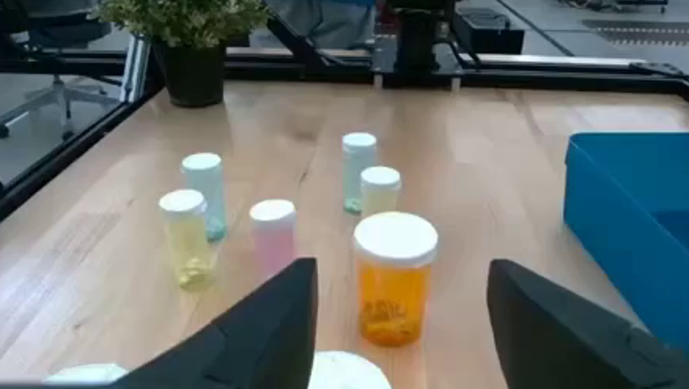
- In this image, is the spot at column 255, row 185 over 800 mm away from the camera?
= No
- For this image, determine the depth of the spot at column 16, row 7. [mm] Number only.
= 735
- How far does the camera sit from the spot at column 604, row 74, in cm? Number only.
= 71.3
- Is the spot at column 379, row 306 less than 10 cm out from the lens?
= No
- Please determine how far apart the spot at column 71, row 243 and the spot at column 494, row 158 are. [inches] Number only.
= 15.3
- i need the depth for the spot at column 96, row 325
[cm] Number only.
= 30.7
